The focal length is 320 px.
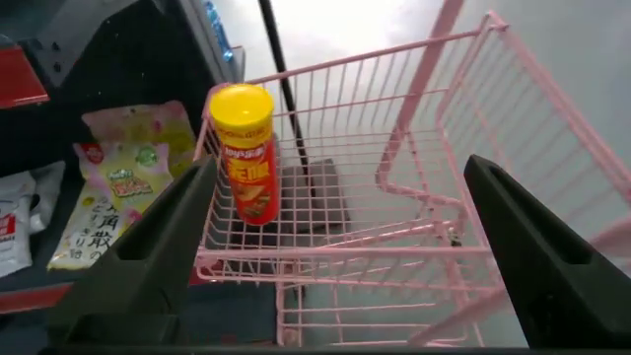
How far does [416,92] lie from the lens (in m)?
0.601

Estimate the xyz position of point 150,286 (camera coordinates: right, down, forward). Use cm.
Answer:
(-3.6, 2.4, 7.2)

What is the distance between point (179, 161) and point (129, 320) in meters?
0.576

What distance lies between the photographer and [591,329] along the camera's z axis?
64 mm

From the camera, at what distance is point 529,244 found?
0.082 metres

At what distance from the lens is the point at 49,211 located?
0.690 meters

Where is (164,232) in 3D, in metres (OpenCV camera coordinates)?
(-0.039, 0.014, 0.084)

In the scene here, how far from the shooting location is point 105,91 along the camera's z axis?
0.625 meters

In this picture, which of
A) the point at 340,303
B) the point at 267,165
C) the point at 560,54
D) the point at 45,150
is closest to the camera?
the point at 267,165

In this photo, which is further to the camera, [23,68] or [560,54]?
[560,54]

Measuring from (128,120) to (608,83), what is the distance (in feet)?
6.798

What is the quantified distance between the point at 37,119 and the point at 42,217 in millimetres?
202

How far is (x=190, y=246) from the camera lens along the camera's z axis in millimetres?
96

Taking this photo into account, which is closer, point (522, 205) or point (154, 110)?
point (522, 205)

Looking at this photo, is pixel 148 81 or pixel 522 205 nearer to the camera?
pixel 522 205

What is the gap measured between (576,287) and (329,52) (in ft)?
6.613

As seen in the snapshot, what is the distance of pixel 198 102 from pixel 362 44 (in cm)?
160.6

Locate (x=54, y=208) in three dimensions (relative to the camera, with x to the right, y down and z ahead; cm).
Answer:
(-56.5, 6.7, 70.5)

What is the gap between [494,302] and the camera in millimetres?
367

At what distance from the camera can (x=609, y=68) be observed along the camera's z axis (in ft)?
5.325

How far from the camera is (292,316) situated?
0.920 m

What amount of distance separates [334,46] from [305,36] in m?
0.214

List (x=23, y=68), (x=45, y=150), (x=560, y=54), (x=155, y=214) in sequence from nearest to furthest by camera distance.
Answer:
1. (x=155, y=214)
2. (x=23, y=68)
3. (x=45, y=150)
4. (x=560, y=54)
